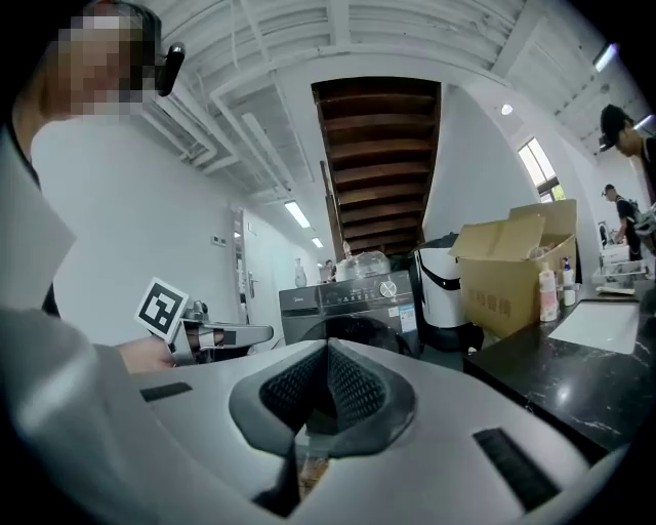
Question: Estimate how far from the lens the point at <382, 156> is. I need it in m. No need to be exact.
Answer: 1.45 m

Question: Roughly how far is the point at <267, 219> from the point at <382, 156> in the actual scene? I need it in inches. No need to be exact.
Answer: 86 in

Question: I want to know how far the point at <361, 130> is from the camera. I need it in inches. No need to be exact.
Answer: 48 in

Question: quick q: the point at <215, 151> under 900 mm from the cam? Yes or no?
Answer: No

